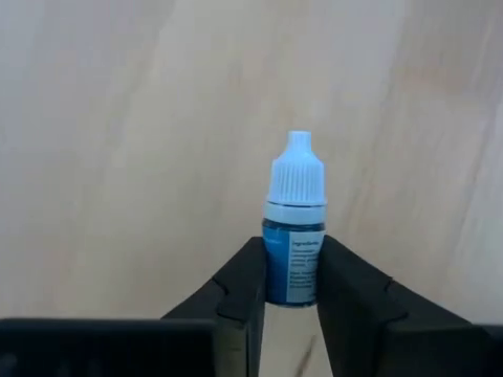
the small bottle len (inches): 1.9
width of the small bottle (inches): 0.6
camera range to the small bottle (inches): 3.6
